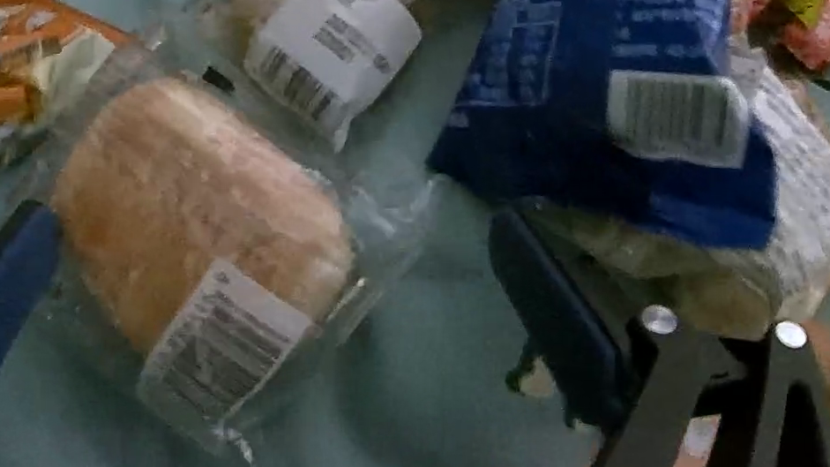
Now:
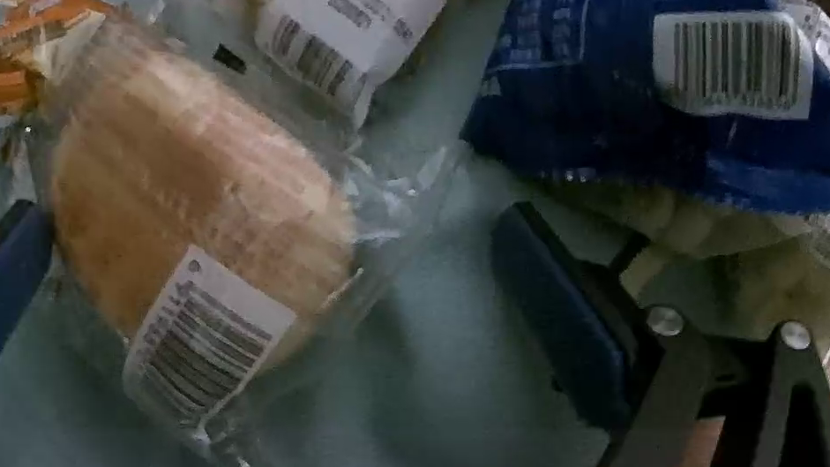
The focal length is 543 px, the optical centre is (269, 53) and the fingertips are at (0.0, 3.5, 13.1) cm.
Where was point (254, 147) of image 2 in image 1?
[275, 173]
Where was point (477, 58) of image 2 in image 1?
[447, 91]
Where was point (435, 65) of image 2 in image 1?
[407, 94]
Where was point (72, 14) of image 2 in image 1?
[67, 30]
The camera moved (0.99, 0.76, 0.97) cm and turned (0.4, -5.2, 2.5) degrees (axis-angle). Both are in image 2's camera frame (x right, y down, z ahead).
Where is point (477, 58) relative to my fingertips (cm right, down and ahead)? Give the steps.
In image 1: (447, 91)
Lens distortion: too large to triangulate
Estimated depth ≈ 13.9 cm
Right of the camera ≈ 5.6 cm
Down from the camera ≈ 0.1 cm
Offset = (right, down, depth) - fingertips = (5.6, 0.1, 13.9) - (0.0, 3.5, 13.1) = (5.6, -3.4, 0.8) cm
Between the fingers? no
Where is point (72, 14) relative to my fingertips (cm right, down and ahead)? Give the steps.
In image 1: (67, 30)
Lens distortion: small
Corrected for the turn = (67, 30) rotated by (-0.4, 5.2, -2.5) degrees = (121, 42)
Parallax in x = 121 - 72 = 49 px
Pixels from centre = 121 - 269 = -148 px
Depth = (focal length * move right - pixels from centre * move ahead) / parallax = (543 * 0.99 - (-148) * 0.97) / 49 = (537.57 - (-143.56)) / 49 = 681.13 / 49 = 13.9 cm
Right of the camera ≈ -5.3 cm
Down from the camera ≈ -1.0 cm
Offset = (right, down, depth) - fingertips = (-5.3, -1.0, 13.9) - (0.0, 3.5, 13.1) = (-5.3, -4.5, 0.8) cm
Between the fingers? no
